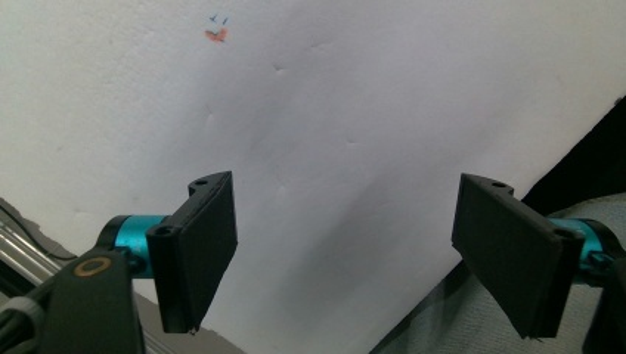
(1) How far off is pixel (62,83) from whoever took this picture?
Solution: 14.7 cm
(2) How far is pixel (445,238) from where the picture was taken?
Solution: 14.5 cm
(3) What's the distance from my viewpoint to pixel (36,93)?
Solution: 14.9 cm
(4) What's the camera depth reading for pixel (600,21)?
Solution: 12.0 cm
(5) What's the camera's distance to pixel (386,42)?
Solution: 13.0 cm
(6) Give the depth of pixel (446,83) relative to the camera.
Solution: 13.1 cm
